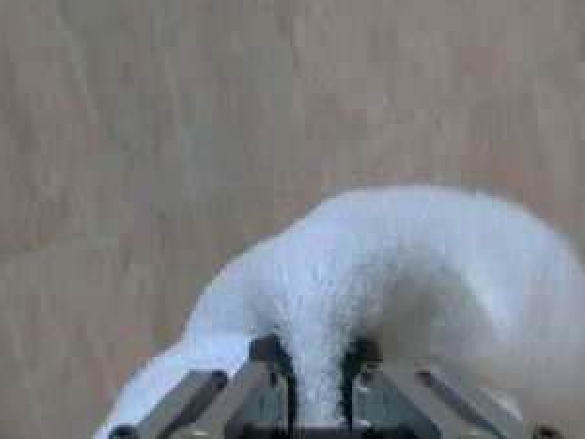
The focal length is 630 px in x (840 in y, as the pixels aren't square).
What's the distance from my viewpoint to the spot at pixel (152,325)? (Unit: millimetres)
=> 464
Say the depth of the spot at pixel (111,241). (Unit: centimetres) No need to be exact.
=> 45
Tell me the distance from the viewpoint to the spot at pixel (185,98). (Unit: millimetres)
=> 424
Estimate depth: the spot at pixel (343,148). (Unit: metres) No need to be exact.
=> 0.44
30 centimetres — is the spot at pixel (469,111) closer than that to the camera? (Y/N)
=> N.
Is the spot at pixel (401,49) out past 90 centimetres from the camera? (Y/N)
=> N.
